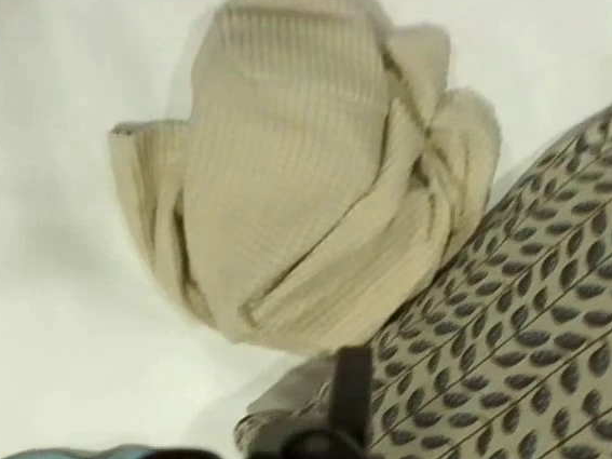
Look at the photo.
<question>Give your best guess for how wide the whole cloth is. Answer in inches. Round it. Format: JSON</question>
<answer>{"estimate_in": 11}</answer>
